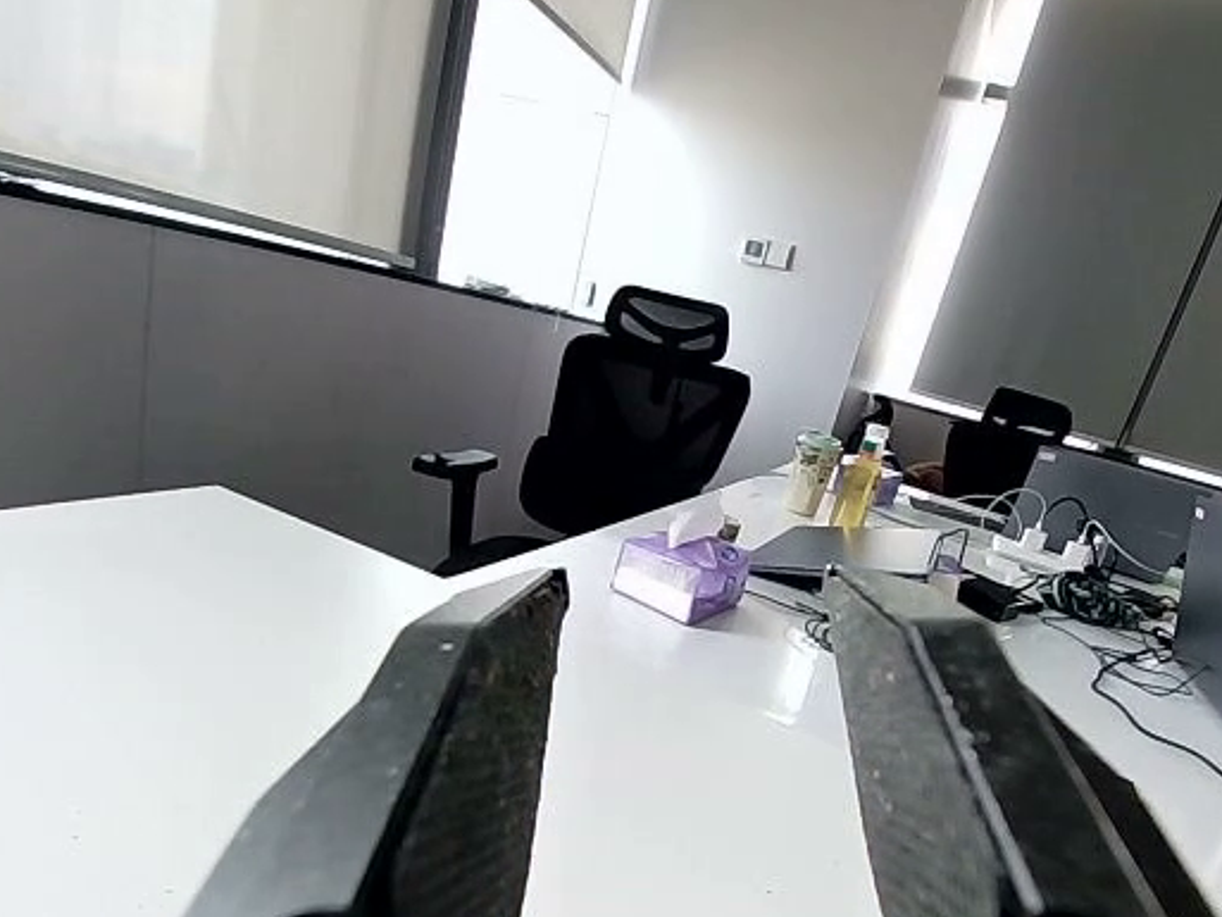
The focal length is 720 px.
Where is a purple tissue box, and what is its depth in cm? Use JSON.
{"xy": [691, 582], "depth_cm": 68.8}
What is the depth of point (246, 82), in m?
1.322
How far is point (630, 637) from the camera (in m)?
0.638
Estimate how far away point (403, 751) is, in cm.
6.1
